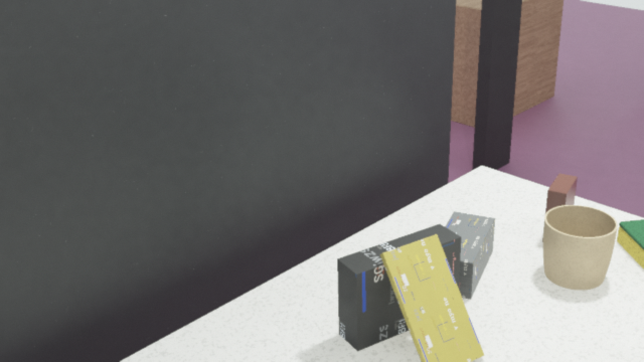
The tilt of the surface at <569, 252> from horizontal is 88 degrees.
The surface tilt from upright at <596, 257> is 3 degrees.
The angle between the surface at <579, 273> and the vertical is 7 degrees.
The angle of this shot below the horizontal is 26 degrees.
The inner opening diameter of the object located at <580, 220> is 8 cm.
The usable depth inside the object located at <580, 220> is 7 cm.
